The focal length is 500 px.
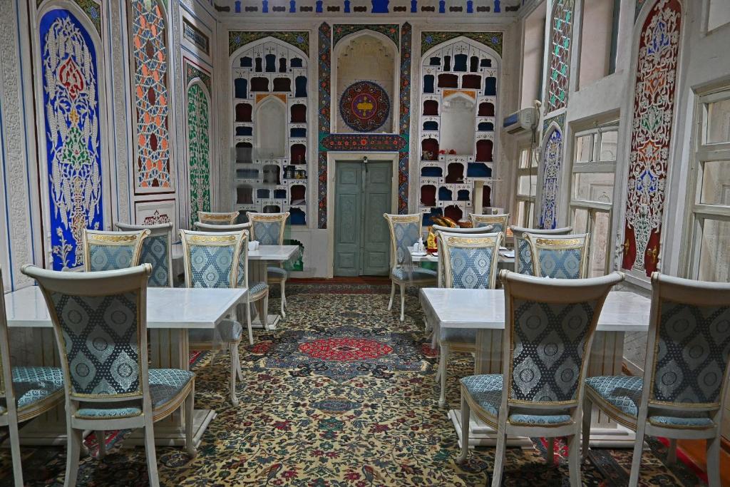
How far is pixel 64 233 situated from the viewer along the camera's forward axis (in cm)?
371

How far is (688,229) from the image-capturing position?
3.16 metres

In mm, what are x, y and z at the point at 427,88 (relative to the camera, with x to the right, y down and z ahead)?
(911, -2259, 7285)

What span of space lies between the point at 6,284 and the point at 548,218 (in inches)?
195

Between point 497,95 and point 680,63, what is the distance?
414cm

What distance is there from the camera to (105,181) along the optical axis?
4.27 meters

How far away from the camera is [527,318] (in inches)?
74.3

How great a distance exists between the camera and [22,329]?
107 inches

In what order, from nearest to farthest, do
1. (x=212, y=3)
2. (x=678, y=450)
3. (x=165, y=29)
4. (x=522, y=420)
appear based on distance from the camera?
(x=522, y=420)
(x=678, y=450)
(x=165, y=29)
(x=212, y=3)

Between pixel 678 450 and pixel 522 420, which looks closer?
pixel 522 420

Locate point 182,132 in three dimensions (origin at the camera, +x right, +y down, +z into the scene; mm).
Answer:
(-2126, -1298, 5824)

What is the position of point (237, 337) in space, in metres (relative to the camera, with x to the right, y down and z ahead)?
(-0.82, 0.60, 3.20)

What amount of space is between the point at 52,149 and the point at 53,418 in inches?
76.0

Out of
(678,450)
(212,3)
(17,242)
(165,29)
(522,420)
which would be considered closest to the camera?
(522,420)

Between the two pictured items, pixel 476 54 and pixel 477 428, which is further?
pixel 476 54

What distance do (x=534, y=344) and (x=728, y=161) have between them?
1904mm

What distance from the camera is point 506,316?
1.90 metres

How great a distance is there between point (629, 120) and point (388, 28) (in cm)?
428

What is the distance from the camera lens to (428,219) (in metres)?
7.52

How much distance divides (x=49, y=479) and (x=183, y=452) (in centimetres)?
59

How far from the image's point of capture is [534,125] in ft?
20.0

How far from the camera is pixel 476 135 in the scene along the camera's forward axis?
24.2 feet

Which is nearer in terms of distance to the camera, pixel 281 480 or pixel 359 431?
pixel 281 480
